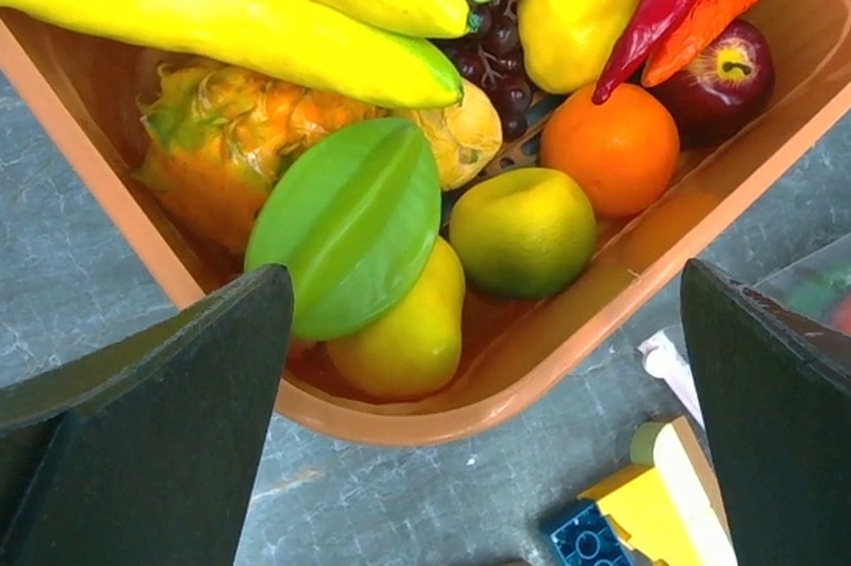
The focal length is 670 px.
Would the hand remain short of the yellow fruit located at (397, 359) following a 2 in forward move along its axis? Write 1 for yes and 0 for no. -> 0
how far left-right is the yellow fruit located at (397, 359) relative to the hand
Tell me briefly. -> Taken left-right from the claw, the yellow fruit located at (397, 359) is located 1.4 in left.
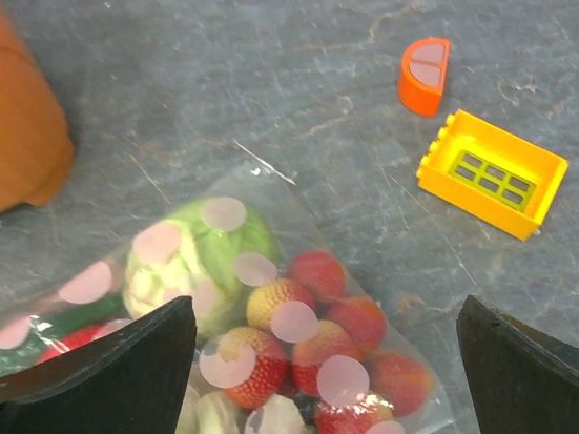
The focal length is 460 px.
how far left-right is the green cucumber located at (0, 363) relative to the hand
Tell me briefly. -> Taken left-right from the claw, the green cucumber located at (0, 363) is located 6.4 in left.
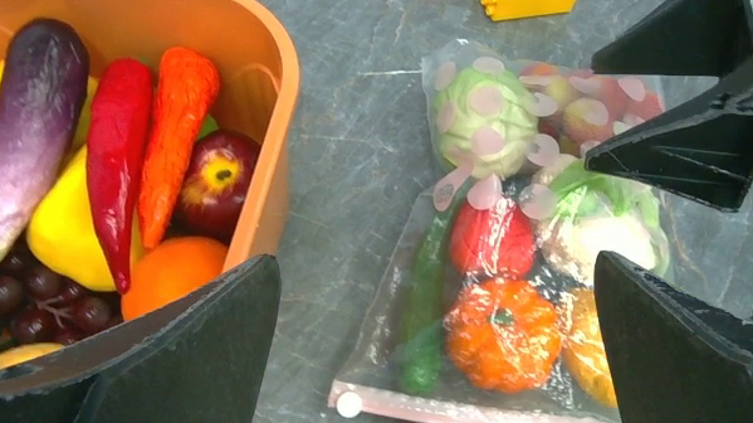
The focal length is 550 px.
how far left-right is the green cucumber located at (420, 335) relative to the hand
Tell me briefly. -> Taken left-right from the claw, the green cucumber located at (420, 335) is located 0.5 in left.
